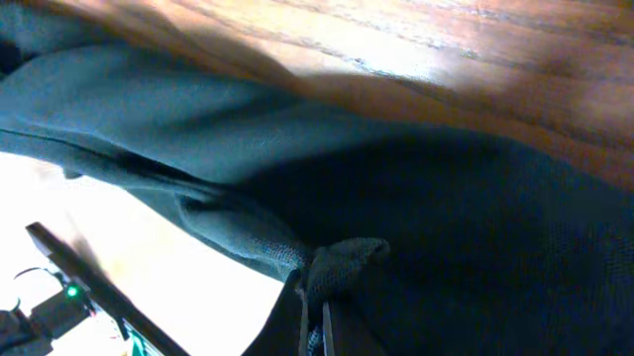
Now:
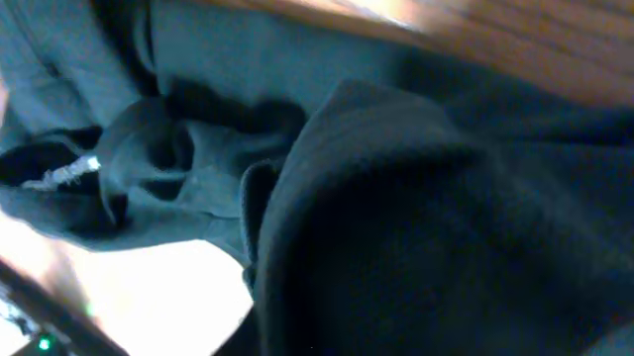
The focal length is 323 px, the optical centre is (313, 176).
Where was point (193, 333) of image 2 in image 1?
[154, 276]
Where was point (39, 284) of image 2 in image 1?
[70, 247]
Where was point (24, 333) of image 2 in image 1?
[61, 283]
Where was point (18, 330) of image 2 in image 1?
[56, 281]
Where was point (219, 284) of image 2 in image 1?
[151, 229]
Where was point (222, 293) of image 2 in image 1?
[155, 237]
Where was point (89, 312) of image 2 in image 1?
[101, 267]
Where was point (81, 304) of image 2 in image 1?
[94, 260]
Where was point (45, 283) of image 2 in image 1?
[72, 246]
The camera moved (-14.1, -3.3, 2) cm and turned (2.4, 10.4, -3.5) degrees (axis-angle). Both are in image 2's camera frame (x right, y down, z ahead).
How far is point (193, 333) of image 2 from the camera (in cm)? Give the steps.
Same point in image 1: (154, 276)
Lens distortion: small
Corrected for the turn = (154, 276) rotated by (-2.4, -10.4, 3.5) degrees = (62, 291)
Disparity in x = 62 − 193 = -131 px
Pixels from centre = 62 − 313 = -251 px
Depth = (focal length × move right − pixels from centre × move ahead) / disparity = (323 × (-14.1) − (-251) × 2) / (-131) = (-4554.3 − (-502)) / (-131) = -4052.3 / (-131) = 30.9 cm
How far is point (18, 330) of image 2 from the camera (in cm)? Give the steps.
Same point in image 1: (56, 281)
Lens distortion: small
Corrected for the turn = (56, 281) rotated by (-2.4, -10.4, 3.5) degrees = (-71, 297)
Disparity in x = -71 − 18 = -89 px
Pixels from centre = -71 − 313 = -384 px
Depth = (focal length × move right − pixels from centre × move ahead) / disparity = (323 × (-14.1) − (-384) × 2) / (-89) = (-4554.3 − (-768)) / (-89) = -3786.3 / (-89) = 42.5 cm
